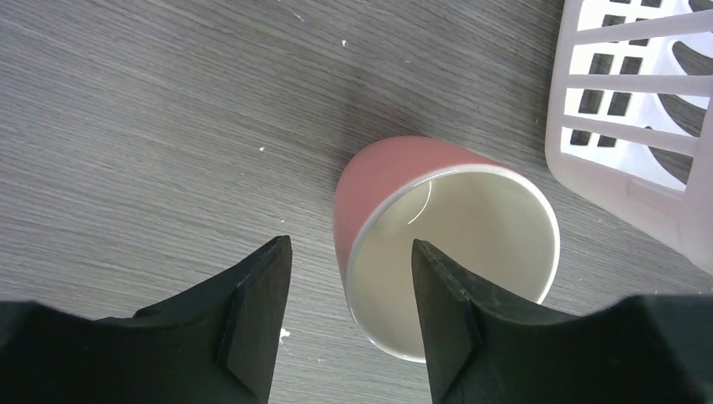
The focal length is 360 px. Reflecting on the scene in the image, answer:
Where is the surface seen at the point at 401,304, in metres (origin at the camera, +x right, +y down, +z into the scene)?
(0.020, 0.045, 0.161)

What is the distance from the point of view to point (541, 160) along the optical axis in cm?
23.7

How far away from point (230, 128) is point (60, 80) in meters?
0.082

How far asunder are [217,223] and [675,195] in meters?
0.217

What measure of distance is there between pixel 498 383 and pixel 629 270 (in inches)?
11.52

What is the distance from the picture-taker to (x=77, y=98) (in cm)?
18.1

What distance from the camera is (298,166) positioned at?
212mm

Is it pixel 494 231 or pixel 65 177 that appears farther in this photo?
pixel 65 177

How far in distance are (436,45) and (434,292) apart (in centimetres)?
15.0

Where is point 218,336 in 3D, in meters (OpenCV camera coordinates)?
(-0.028, 0.027, 0.073)

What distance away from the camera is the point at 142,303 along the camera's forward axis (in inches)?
8.86

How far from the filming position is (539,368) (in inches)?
2.00

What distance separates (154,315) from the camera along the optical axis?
71 mm

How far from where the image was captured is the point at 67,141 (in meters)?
0.187

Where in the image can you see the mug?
(448, 248)

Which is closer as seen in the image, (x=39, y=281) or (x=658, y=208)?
(x=658, y=208)

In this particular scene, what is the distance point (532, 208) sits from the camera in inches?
5.22
